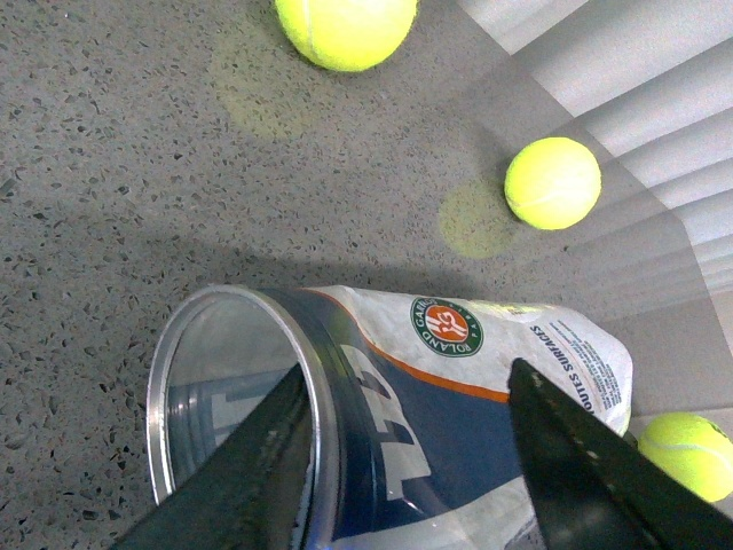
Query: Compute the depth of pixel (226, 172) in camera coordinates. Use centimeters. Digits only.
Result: 17.4
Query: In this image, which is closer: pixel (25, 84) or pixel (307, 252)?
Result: pixel (25, 84)
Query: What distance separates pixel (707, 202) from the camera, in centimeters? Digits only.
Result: 73.5
